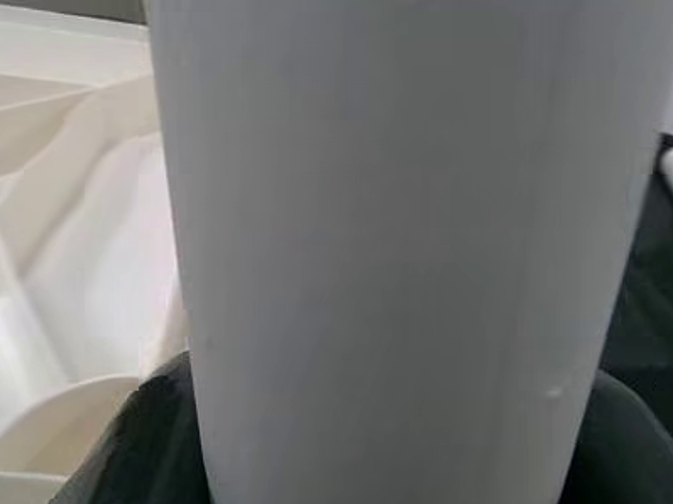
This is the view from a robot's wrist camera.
the depth at point <115, 469>? Give it in cm.
It's 5.9 centimetres away.
In this picture, how far from the camera is point <117, 139>? Give it in cm.
Around 35.7 centimetres.
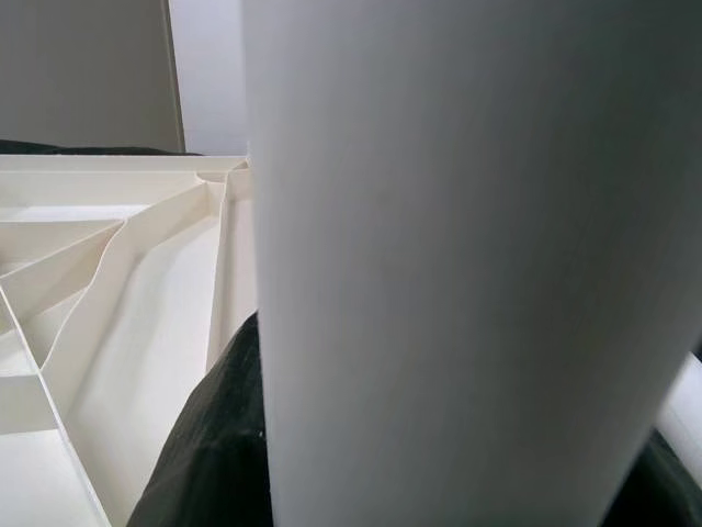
the depth at point <94, 362>? Give it in cm.
It's 20.1 centimetres away.
In this picture, how far from the camera is point <467, 362>? Give it in cm.
Around 5.5 centimetres.
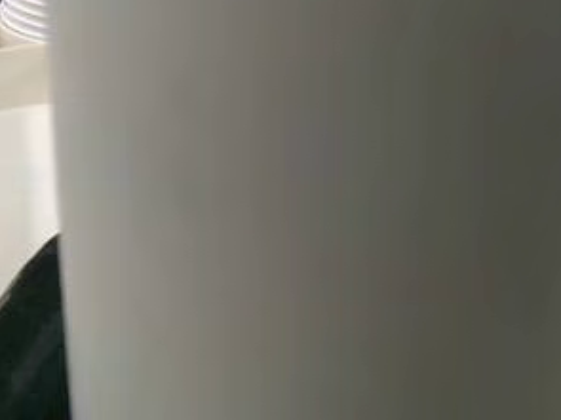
the depth at point <4, 316>? Give it in cm.
It's 7.1 centimetres away.
In this picture, how far from the camera is point <299, 80>? Give it in cm.
Around 4.8 centimetres.
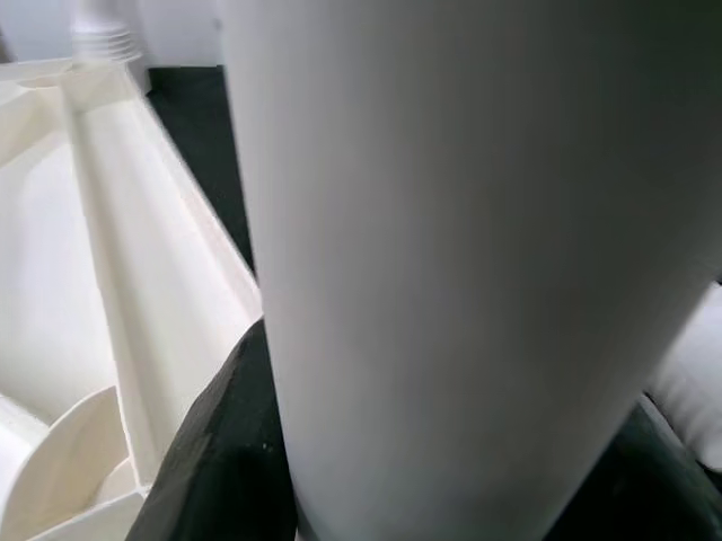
the depth at point <441, 387>? Give it in cm.
It's 5.1 centimetres away.
In this picture, how far from the camera is point <674, 79>? Give it in cm.
Around 3.4 centimetres.
